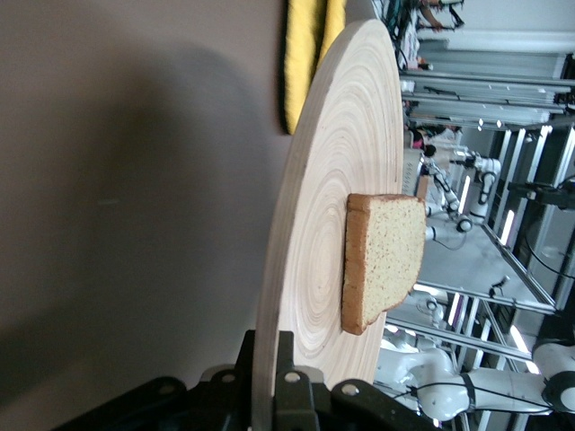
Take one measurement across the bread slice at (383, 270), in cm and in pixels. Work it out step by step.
True size ≈ 8.9 cm
Edges: (381, 312), (387, 194)
Apparent size = √((387 − 381)² + (312 − 194)²) = 118 px
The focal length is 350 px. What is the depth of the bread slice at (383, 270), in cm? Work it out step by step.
Distance = focal length × true size ÷ apparent size = 350 × 8.9 ÷ 118 = 26.4 cm
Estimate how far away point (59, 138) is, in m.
0.149
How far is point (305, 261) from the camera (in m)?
0.170
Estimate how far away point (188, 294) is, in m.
0.271
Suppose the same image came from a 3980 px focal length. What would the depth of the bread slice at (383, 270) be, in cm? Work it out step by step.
Distance = focal length × true size ÷ apparent size = 3980 × 8.9 ÷ 118 = 300.2 cm
